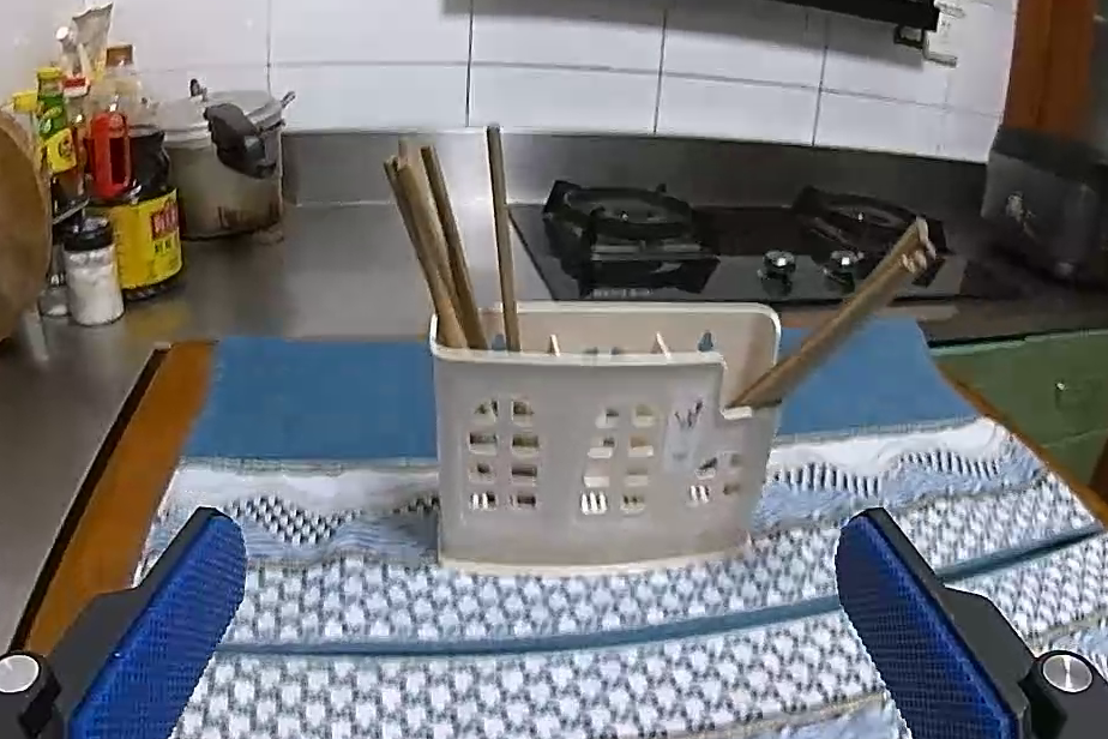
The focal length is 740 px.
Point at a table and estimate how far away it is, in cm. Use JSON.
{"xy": [100, 491], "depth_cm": 45.3}
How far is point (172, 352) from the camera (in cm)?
65.8
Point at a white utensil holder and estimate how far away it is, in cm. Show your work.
Position in the image: (603, 442)
Edges: (435, 434), (773, 439)
Span in pixels = √((773 - 435)² + (439 - 434)²) = 338 px
Physical span ≈ 18.8 cm
Distance from the camera = focal length × physical span / span in pixels = 740 × 18.8 / 338 = 41.2 cm
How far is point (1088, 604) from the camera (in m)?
0.366
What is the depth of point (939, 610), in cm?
8.1
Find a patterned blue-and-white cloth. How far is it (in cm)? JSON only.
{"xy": [533, 683], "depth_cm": 33.9}
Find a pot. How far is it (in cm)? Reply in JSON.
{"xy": [227, 166], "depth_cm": 89.2}
